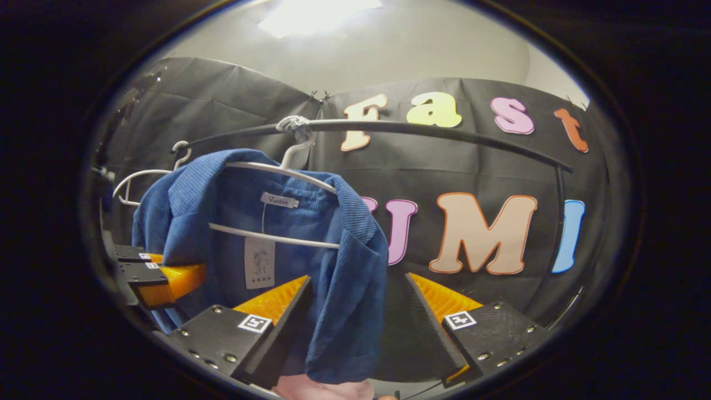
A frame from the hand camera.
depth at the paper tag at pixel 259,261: 7 in.
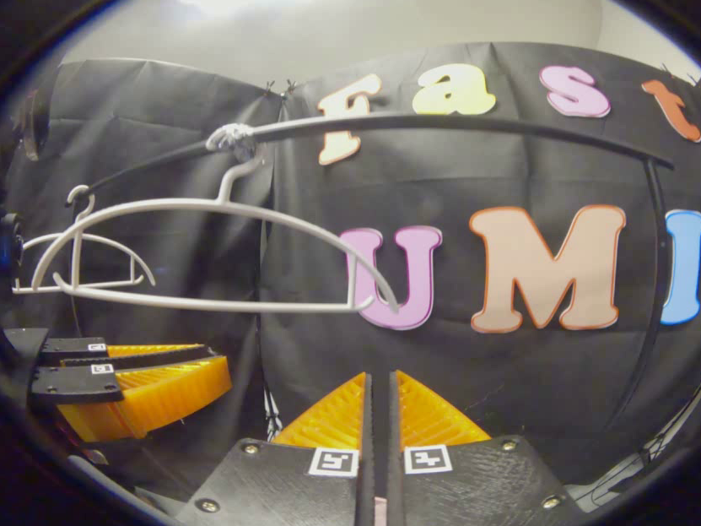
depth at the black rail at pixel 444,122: 7 in.
